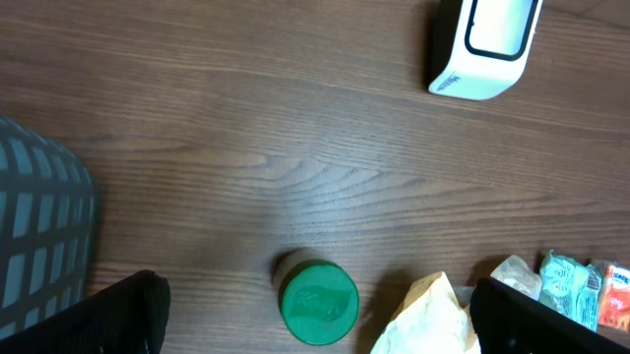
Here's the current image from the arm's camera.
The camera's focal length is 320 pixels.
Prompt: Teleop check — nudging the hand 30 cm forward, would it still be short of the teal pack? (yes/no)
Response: No.

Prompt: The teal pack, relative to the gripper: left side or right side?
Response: right

